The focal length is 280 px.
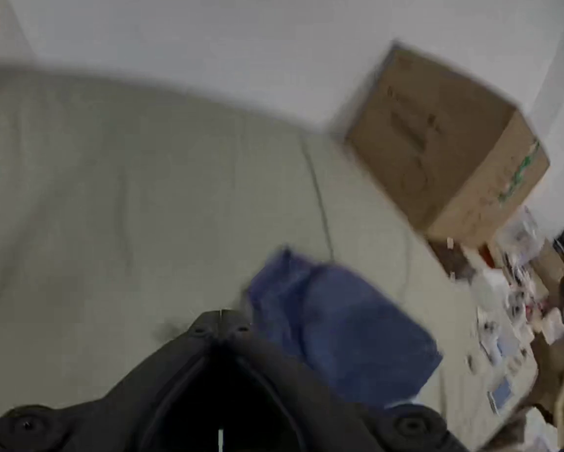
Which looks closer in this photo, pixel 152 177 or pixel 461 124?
pixel 152 177

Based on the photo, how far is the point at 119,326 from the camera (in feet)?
0.864

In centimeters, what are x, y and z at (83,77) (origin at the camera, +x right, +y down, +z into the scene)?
(-61.2, -47.1, 63.9)

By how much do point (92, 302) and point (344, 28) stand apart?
1.104m

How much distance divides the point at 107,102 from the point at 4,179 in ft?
1.299

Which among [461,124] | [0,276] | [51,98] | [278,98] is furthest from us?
[278,98]

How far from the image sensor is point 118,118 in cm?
54.8

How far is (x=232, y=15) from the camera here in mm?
724

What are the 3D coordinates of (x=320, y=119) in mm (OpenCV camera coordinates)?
(173, -436, 1111)

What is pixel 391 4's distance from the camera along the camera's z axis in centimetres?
81.3

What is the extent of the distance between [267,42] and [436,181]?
0.715m

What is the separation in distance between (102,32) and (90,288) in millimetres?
851

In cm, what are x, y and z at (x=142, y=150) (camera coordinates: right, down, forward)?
(-28.1, -15.4, 50.6)

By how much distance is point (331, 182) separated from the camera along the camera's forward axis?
77.6cm

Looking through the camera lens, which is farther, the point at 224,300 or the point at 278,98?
the point at 278,98

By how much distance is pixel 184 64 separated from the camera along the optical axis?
0.796 metres

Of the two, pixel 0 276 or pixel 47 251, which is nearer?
pixel 0 276

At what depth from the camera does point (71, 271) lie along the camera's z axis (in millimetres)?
271

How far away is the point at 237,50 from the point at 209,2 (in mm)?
196

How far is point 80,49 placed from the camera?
0.621m

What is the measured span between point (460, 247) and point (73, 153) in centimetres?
119.3

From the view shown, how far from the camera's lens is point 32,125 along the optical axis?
394 mm

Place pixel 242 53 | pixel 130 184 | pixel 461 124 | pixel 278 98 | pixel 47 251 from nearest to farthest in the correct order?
pixel 47 251 < pixel 130 184 < pixel 461 124 < pixel 242 53 < pixel 278 98
